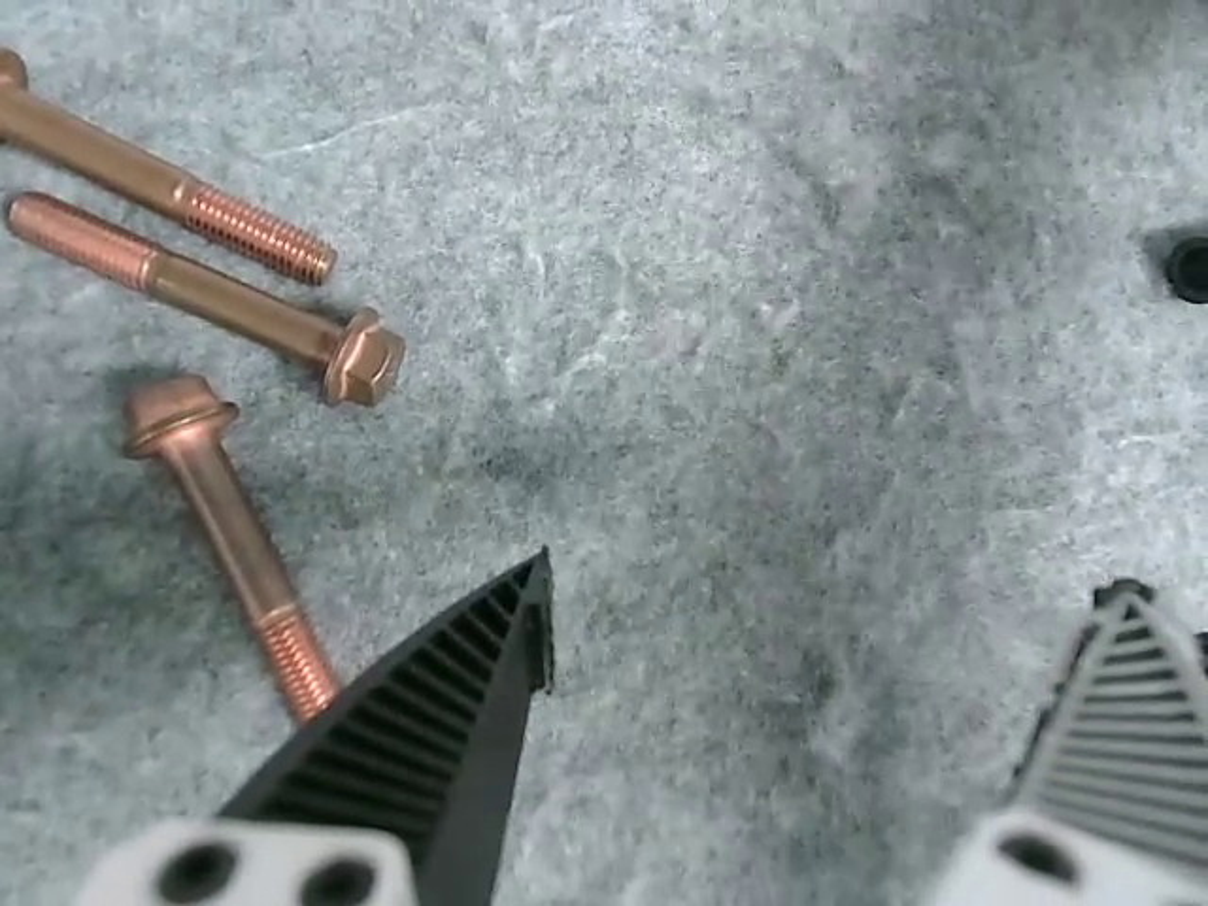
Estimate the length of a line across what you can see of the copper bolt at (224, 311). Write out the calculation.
Actual size ≈ 6.9 cm
Edges: (48, 250), (397, 372)
Size in the image = sqrt((397 - 48)^2 + (372 - 250)^2) = 370 px
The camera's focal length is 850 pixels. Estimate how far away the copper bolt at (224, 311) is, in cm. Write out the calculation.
Depth = focal length * actual size / size in the image = 850 * 6.9 / 370 = 15.9 cm
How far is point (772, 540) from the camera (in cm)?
18.9
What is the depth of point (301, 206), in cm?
17.7
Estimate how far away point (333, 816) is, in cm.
8.1
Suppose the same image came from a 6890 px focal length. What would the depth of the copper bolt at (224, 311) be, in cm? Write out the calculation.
Depth = focal length * actual size / size in the image = 6890 * 6.9 / 370 = 128.5 cm
